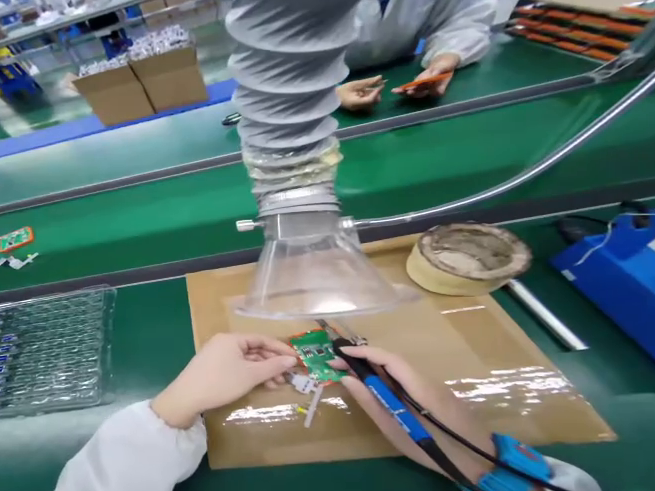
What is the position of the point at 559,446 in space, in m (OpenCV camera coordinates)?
(0.195, 0.242, 0.378)

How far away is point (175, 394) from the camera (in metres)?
0.262

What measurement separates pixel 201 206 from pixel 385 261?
422 mm

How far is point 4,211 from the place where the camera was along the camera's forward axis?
604 mm

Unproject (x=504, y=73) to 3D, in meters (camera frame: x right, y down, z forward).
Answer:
(0.364, -0.513, 0.948)

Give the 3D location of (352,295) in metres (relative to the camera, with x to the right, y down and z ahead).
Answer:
(0.021, 0.062, 0.326)

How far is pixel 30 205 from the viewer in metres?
0.619

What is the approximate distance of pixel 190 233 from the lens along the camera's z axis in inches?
27.24

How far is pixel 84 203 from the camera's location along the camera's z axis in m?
0.641

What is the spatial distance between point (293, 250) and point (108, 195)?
60.7 centimetres

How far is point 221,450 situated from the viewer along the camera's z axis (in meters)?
0.310

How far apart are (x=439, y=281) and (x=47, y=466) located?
0.549 metres

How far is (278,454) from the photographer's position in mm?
319

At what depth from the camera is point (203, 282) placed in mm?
455

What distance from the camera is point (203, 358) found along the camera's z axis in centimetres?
29.3
